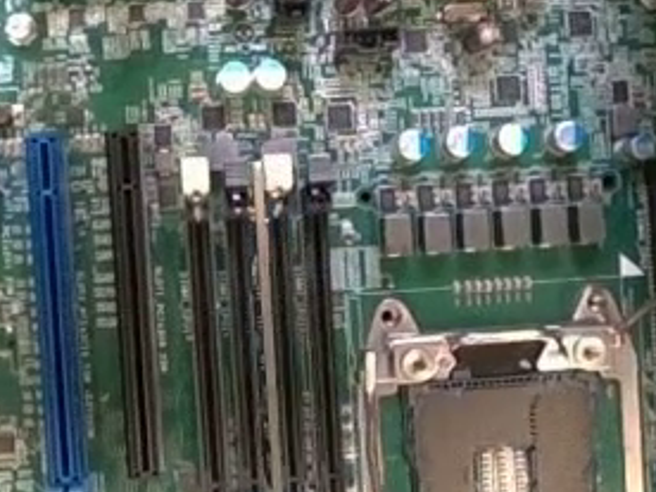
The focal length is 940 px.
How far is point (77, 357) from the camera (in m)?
0.248
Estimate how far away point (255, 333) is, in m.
0.249
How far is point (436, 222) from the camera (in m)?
0.247
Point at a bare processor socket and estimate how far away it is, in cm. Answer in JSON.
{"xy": [505, 471], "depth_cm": 25.2}
